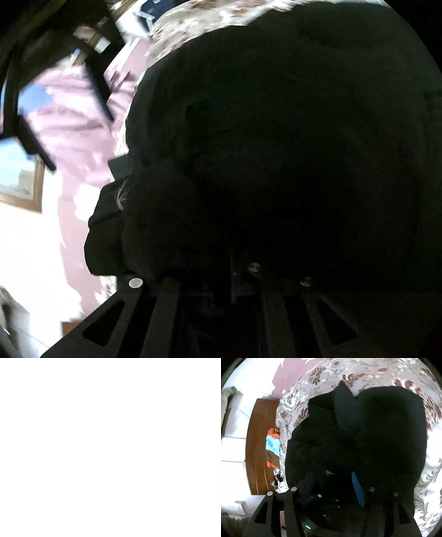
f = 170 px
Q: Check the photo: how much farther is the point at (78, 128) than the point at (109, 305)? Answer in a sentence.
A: The offset in depth of the point at (78, 128) relative to the point at (109, 305) is 577 millimeters.
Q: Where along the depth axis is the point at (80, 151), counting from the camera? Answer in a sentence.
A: In camera coordinates, the point at (80, 151) has a depth of 674 millimeters.
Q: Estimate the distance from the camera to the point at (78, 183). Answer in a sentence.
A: The point at (78, 183) appears at a camera distance of 736 millimeters.
